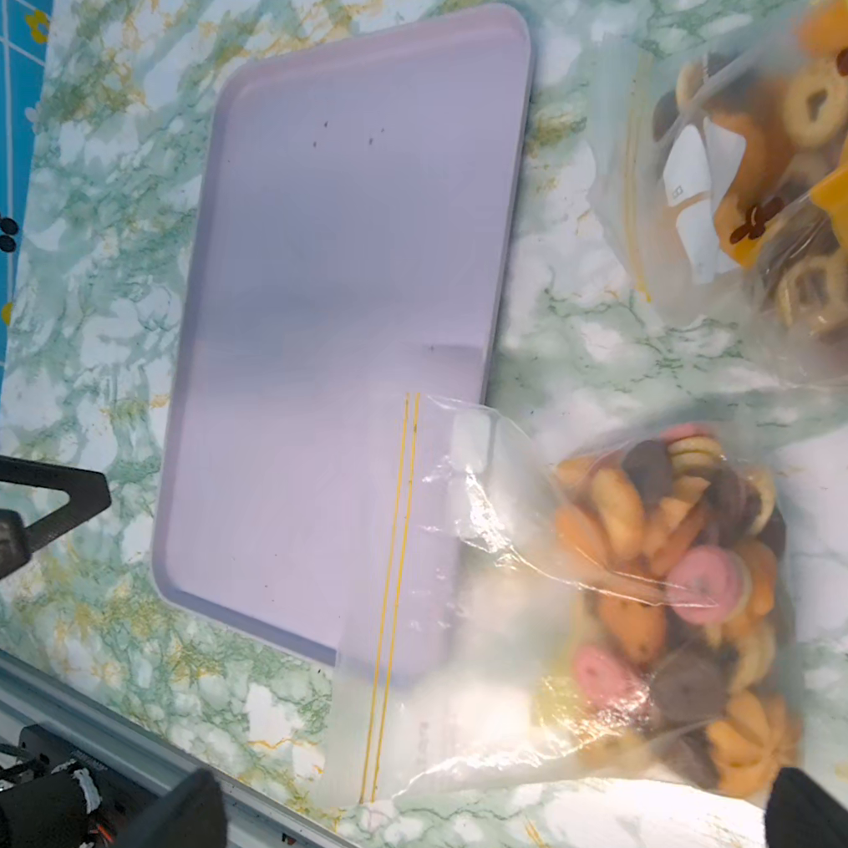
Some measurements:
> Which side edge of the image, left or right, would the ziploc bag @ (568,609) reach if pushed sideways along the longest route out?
Left
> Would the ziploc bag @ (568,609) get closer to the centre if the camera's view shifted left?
No
